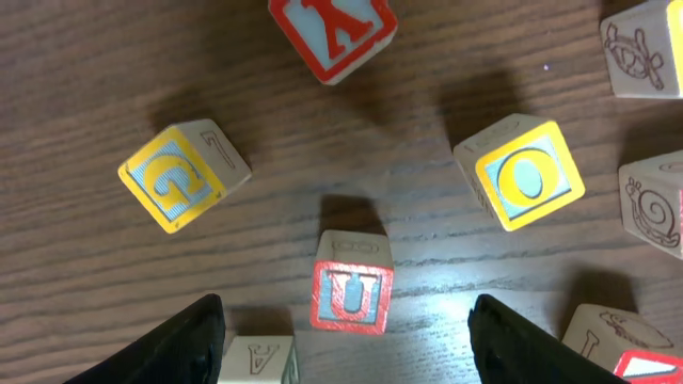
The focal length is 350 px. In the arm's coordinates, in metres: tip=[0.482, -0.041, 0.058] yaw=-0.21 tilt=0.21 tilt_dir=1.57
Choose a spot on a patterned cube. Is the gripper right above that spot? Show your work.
Patterned cube: pixel (641, 32)
Going straight down, the gripper lands at: (346, 258)
Error right in the image: about 0.095 m
Error up in the image: about 0.080 m
Image right, in the arm's axes = (cos(yaw), sin(yaw)) = (cos(-0.21), sin(-0.21)) = (0.978, -0.208)
Image up, in the arm's axes = (-sin(yaw), cos(yaw)) = (0.208, 0.978)
Move = error right * image right + error up * image up = 0.095 * (0.978, -0.208) + 0.080 * (0.208, 0.978) = (0.110, 0.058) m
New position = tip + move = (0.482, -0.041) + (0.110, 0.058) = (0.592, 0.017) m
Distance to move = sqrt(0.110^2 + 0.058^2) = 0.124 m
Lined up (within 0.02 m)? 0.124 >= 0.02, so no
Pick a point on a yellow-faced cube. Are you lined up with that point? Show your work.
Yellow-faced cube: pixel (188, 169)
Going straight down, the gripper lands at: (346, 258)
Error right in the image: about -0.055 m
Error up in the image: about 0.033 m
Image right, in the arm's axes = (cos(yaw), sin(yaw)) = (cos(-0.21), sin(-0.21)) = (0.978, -0.208)
Image up, in the arm's axes = (-sin(yaw), cos(yaw)) = (0.208, 0.978)
Move = error right * image right + error up * image up = -0.055 * (0.978, -0.208) + 0.033 * (0.208, 0.978) = (-0.047, 0.044) m
New position = tip + move = (0.482, -0.041) + (-0.047, 0.044) = (0.435, 0.003) m
Distance to move = sqrt((-0.047)^2 + 0.044^2) = 0.064 m
Lined up (within 0.02 m)? 0.064 >= 0.02, so no
